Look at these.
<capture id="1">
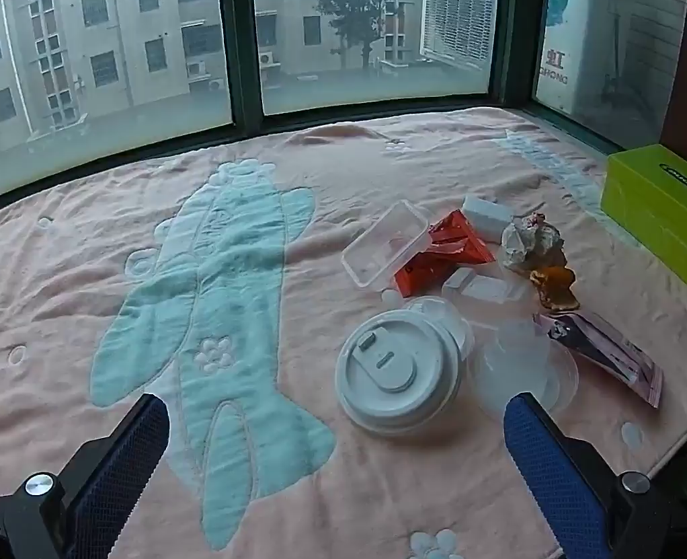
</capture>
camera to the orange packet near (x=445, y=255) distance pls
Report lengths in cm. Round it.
Roughly 39 cm.

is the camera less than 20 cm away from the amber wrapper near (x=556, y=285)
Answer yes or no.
No

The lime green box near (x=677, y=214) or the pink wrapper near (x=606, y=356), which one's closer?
The pink wrapper, it seems.

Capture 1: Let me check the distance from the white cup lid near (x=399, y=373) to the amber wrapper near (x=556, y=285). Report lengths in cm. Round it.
Just about 17 cm.

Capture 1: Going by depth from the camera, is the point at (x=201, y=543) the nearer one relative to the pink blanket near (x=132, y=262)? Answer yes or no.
Yes

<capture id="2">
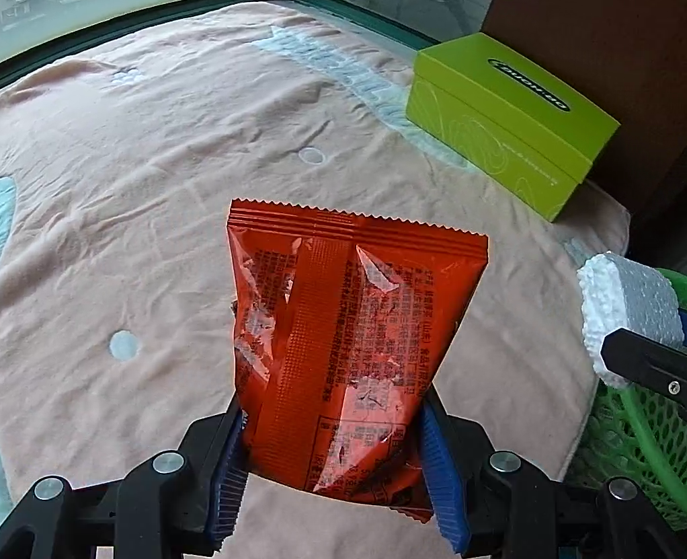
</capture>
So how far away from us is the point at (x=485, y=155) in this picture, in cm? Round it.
Approximately 40 cm.

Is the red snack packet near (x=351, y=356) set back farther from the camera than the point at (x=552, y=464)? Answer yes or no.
No

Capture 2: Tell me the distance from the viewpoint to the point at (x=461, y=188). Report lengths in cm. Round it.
It's roughly 38 cm from the lens.

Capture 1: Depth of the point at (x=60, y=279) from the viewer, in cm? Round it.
Its depth is about 41 cm.

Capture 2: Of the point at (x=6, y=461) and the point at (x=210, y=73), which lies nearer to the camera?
The point at (x=6, y=461) is closer.

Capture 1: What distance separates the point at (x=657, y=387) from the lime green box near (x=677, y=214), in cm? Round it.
About 25 cm, straight-line.

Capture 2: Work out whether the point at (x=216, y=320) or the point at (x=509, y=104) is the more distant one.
That would be the point at (x=509, y=104).

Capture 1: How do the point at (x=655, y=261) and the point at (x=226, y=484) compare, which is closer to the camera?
The point at (x=226, y=484), by the look of it.

